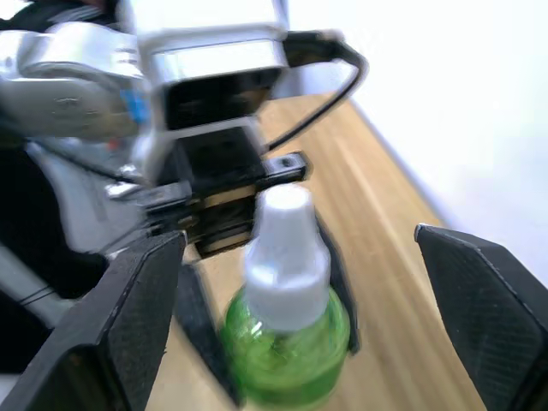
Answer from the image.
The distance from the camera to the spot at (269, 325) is 4 in.
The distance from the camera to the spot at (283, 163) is 6 in.
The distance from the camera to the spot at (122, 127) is 9 in.
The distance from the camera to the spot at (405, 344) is 10 in.
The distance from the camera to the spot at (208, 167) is 5 in.
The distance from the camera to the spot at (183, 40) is 4 in.
